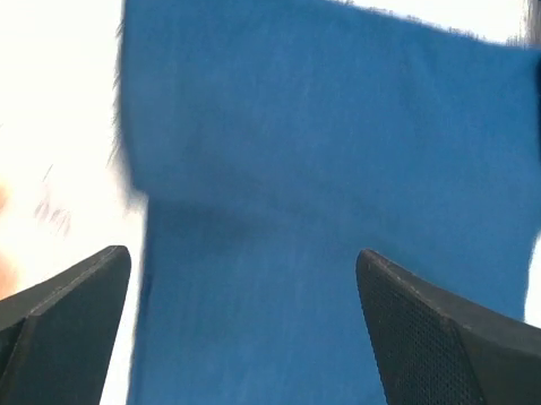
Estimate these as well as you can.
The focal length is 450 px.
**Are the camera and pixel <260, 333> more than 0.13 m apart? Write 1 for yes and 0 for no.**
1

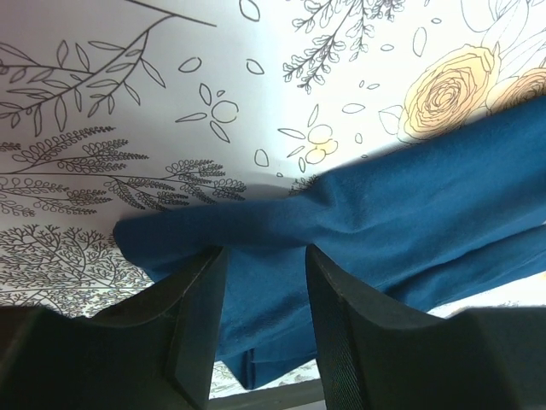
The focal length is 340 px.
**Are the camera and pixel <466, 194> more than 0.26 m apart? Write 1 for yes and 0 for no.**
0

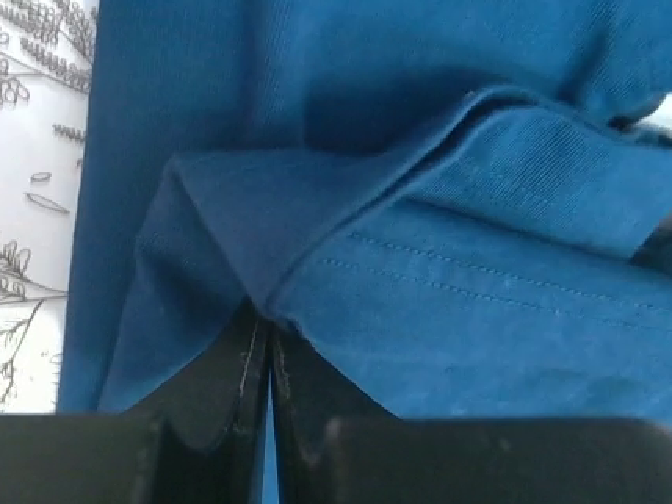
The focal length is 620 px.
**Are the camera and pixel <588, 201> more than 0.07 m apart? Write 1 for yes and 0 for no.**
1

